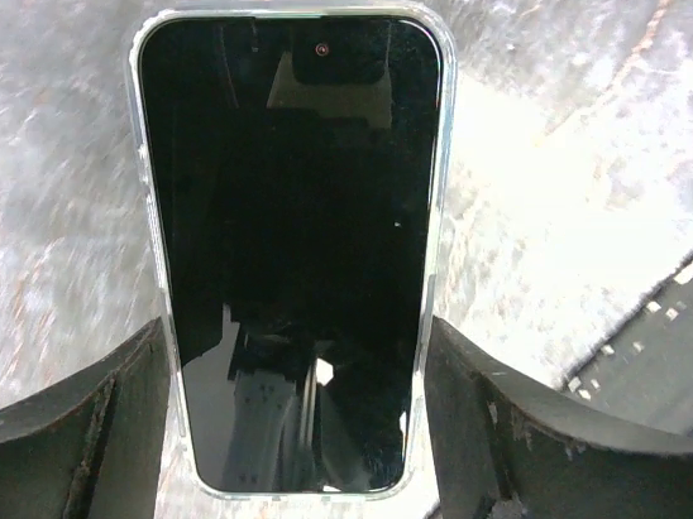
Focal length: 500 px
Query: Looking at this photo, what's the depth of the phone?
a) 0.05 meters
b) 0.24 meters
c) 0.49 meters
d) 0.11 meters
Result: d)
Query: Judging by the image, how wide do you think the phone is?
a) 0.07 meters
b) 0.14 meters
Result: a)
